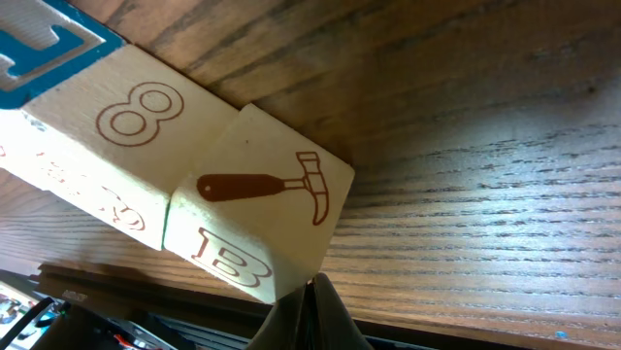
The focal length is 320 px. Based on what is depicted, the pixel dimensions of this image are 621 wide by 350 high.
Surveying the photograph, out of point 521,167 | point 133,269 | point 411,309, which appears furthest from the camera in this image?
point 133,269

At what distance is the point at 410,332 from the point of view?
131 mm

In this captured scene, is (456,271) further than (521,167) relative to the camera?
Yes

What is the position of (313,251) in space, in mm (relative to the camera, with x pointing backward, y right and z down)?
(-66, 1, 16)

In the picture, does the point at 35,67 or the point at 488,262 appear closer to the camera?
the point at 35,67

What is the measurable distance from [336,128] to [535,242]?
0.178 feet

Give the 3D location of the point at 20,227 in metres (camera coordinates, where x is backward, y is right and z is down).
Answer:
(-0.265, -0.244, 0.046)

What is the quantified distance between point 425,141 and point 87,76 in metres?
0.072

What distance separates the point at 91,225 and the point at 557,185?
222mm

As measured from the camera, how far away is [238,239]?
0.063 m

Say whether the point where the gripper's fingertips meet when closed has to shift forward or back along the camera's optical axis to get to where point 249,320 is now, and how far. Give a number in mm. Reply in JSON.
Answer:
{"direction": "forward", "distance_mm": 83}

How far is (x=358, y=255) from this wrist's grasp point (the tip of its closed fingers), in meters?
0.021

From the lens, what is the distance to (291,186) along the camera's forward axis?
0.069 m

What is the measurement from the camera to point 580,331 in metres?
0.091

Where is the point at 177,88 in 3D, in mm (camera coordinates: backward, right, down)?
(-73, -30, -20)

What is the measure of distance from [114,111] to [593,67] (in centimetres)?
8.5

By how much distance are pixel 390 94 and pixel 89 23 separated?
0.231ft

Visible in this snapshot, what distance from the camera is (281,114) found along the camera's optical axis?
74mm

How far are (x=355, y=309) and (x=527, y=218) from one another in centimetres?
8.8

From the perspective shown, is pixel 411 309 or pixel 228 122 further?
pixel 411 309

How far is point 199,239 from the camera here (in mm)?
67

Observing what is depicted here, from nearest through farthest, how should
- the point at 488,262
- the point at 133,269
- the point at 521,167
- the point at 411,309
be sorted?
the point at 521,167 < the point at 488,262 < the point at 411,309 < the point at 133,269

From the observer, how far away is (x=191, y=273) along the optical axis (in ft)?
0.608

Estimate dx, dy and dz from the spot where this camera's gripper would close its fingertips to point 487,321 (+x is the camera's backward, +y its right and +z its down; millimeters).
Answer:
(-11, 61, 15)

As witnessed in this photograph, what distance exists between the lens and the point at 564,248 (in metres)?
0.072

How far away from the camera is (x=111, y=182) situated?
0.207 ft

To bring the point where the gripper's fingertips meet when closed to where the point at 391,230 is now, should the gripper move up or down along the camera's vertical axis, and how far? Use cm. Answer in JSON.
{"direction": "up", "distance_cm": 1.9}
